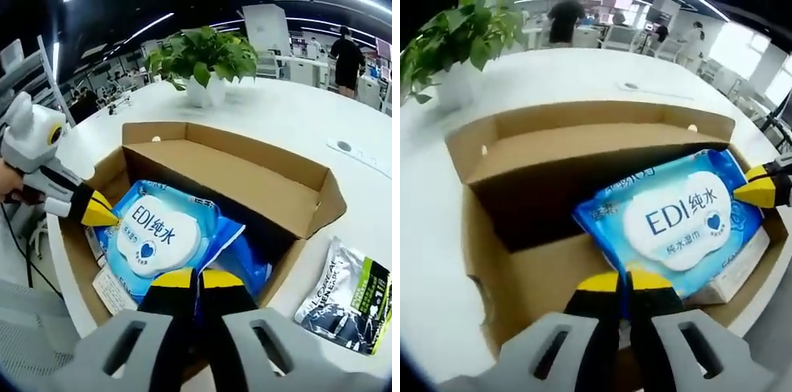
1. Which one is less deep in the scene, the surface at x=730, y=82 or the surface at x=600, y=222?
In the depth comparison of the surface at x=730, y=82 and the surface at x=600, y=222, the closer one is the surface at x=600, y=222.
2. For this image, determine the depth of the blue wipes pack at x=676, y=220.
Judging by eye, the blue wipes pack at x=676, y=220 is 127 mm from the camera.
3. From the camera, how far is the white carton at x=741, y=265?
The distance between the lens and the white carton at x=741, y=265 is 108 mm.
